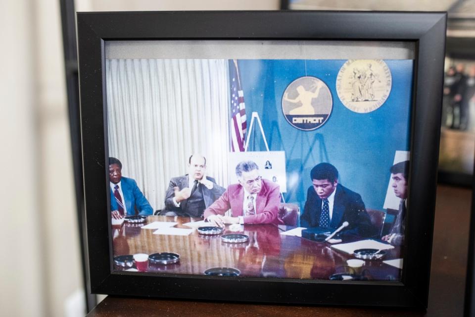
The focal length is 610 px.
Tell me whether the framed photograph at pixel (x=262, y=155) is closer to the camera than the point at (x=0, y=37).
Yes.
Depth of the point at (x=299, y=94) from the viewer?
48 cm.
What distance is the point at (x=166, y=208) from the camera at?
Maybe 50 cm.
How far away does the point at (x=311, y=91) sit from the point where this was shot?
That's 47 cm.
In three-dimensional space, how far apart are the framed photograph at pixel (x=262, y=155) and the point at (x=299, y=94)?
Approximately 6 cm.
